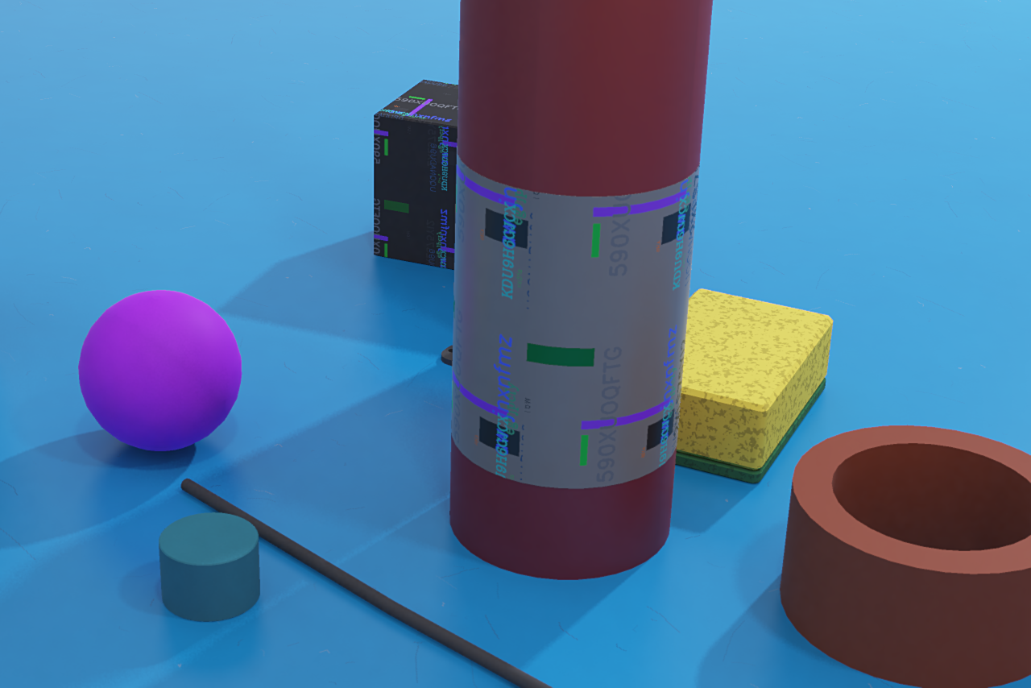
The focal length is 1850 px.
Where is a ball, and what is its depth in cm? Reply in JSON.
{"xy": [159, 370], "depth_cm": 73.7}
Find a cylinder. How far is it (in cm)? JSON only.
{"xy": [209, 566], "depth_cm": 65.7}
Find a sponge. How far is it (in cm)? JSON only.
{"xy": [747, 382], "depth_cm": 77.1}
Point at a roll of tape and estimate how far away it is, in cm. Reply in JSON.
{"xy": [906, 586], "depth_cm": 63.1}
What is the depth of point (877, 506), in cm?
71.5
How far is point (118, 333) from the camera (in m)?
0.743
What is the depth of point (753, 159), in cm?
111.9
